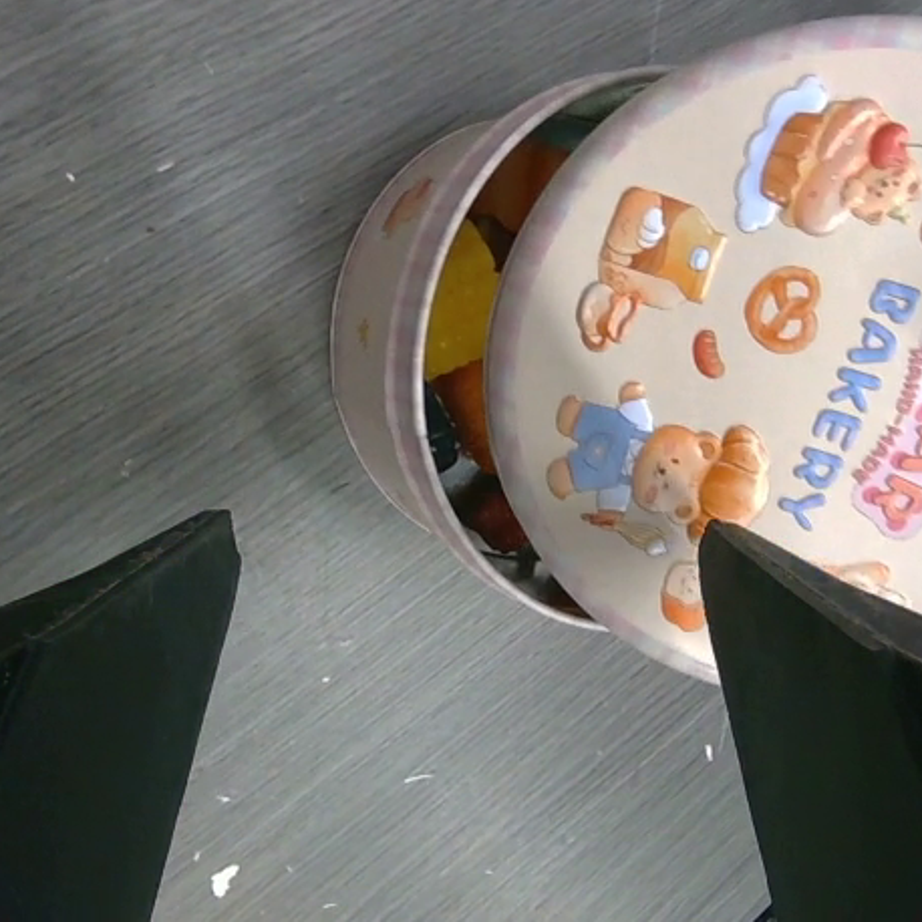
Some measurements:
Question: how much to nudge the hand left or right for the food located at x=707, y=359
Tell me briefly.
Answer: Approximately 4.6 cm right.

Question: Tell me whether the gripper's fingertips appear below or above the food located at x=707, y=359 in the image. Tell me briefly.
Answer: In the image, the gripper's fingertips are below the food located at x=707, y=359.

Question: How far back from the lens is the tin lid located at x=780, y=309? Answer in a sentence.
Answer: I'd say 14.8 cm.

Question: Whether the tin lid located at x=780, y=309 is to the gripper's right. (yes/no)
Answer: Yes

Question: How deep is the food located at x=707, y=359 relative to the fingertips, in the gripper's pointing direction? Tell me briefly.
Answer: About 2.6 cm.

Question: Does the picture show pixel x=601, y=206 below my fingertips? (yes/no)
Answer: No.

